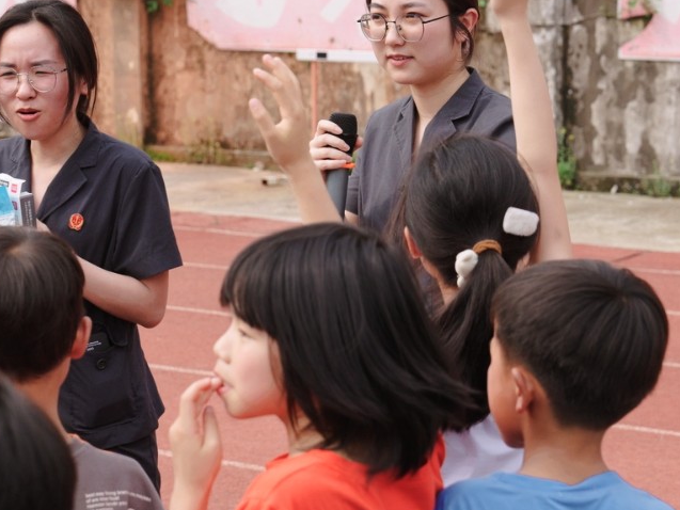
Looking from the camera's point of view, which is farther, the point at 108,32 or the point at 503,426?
the point at 108,32

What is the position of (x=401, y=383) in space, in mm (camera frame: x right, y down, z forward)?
(72, 151, 1915)

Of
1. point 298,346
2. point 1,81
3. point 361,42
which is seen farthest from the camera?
point 361,42

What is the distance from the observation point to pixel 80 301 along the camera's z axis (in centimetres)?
225

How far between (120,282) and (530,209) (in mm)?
936

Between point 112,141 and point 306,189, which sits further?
point 112,141

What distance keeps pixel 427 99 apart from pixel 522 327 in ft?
4.18

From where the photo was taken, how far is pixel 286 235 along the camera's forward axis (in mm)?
2016

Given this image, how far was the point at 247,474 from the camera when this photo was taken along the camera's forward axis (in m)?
5.29

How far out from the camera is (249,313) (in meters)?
1.95

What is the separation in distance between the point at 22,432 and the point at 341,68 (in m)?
10.2

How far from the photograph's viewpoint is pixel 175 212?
33.9ft

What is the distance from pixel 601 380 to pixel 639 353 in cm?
6

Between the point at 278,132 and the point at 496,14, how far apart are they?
1.84 ft

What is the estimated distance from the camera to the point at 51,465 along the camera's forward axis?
5.07 ft

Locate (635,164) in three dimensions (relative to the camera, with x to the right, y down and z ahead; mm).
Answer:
(1950, -595, 10875)

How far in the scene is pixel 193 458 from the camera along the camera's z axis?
1.92 m

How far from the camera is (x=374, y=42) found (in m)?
3.21

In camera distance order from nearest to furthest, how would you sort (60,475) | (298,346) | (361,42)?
1. (60,475)
2. (298,346)
3. (361,42)

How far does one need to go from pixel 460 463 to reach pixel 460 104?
3.16ft

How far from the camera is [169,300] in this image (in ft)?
25.9

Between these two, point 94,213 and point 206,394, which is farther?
point 94,213

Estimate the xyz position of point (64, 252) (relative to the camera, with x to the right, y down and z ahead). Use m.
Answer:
(-0.39, 0.00, 2.28)
